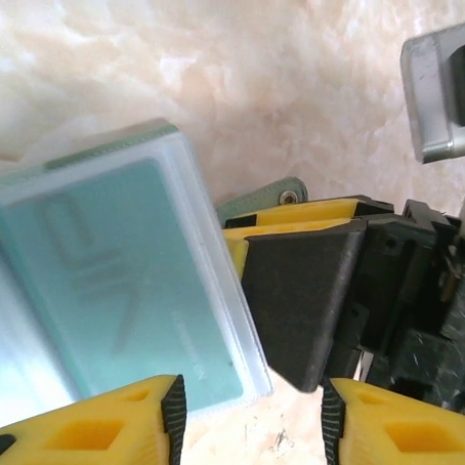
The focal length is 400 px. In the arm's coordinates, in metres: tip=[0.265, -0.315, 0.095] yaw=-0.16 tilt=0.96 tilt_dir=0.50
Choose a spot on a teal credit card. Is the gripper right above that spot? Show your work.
Teal credit card: at (95, 248)
Spot straight below the gripper: (151, 368)
Error right in the picture ≈ -0.019 m
Error up in the picture ≈ 0.035 m
Picture right, in the arm's axes = (cos(yaw), sin(yaw)) = (cos(-0.16), sin(-0.16)) = (0.987, -0.159)
Picture up, in the arm's axes = (-sin(yaw), cos(yaw)) = (0.159, 0.987)
Move = error right × picture right + error up × picture up = -0.019 × (0.987, -0.159) + 0.035 × (0.159, 0.987) = (-0.013, 0.038) m
New position = tip + move = (0.265, -0.315) + (-0.013, 0.038) = (0.252, -0.277) m
Length of the move = √((-0.013)² + 0.038²) = 0.040 m
Lined up (within 0.02 m)? 0.040 ≥ 0.02, so no
